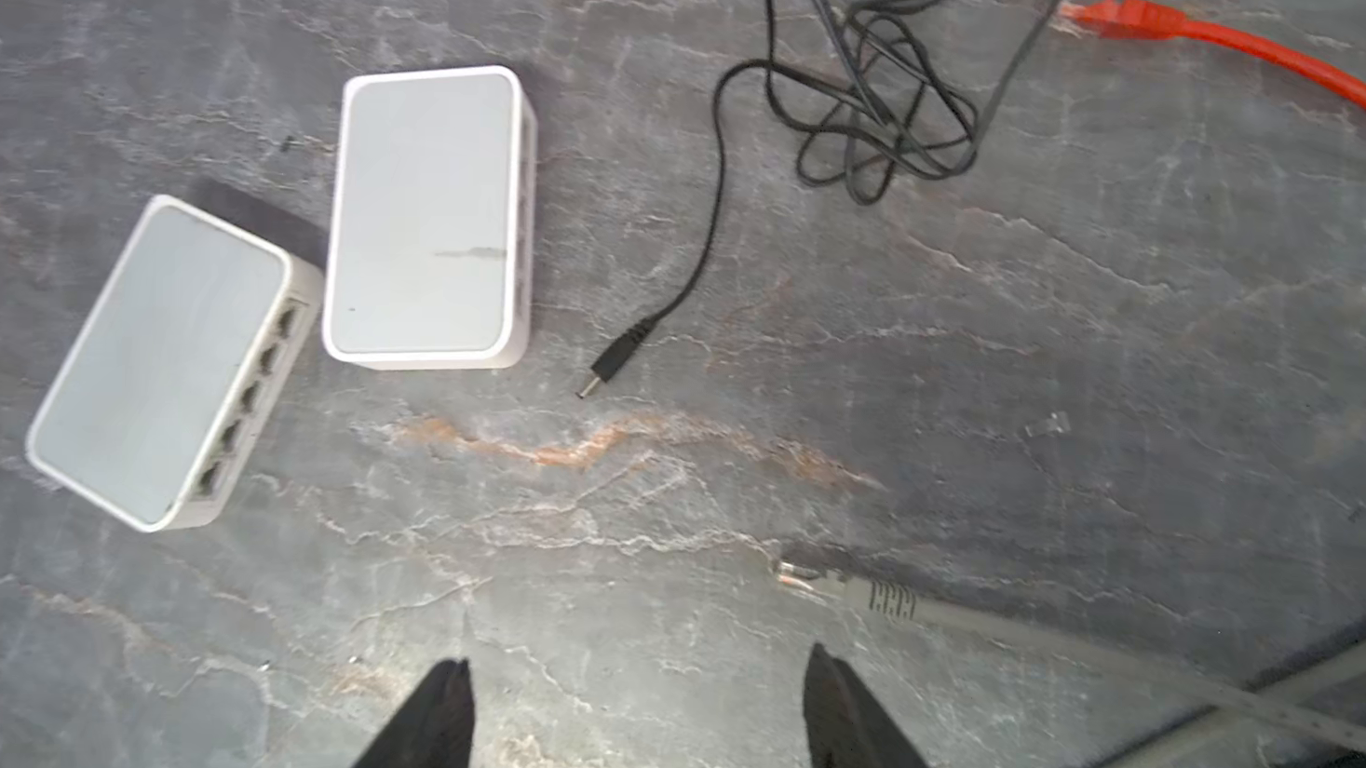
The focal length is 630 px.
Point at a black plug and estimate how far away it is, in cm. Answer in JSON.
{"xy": [619, 352], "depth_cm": 22.7}
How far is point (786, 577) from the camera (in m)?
0.202
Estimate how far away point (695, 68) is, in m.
0.249
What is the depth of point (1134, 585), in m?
0.199
